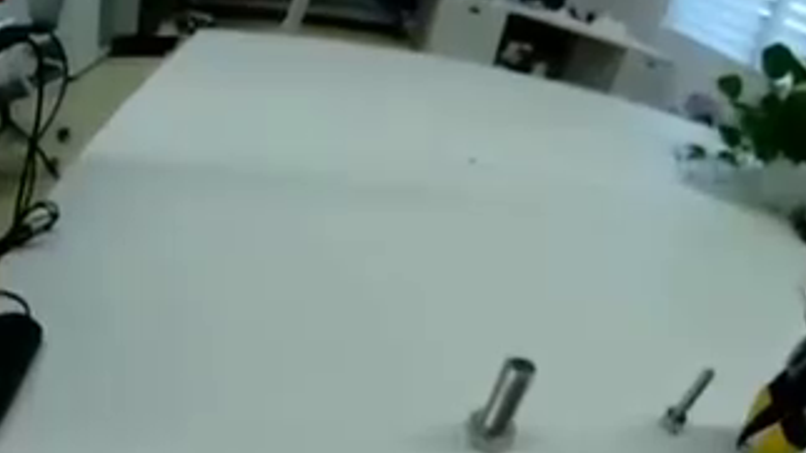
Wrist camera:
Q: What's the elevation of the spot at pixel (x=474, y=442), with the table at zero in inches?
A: about 0.0 inches
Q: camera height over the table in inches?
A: about 10.7 inches
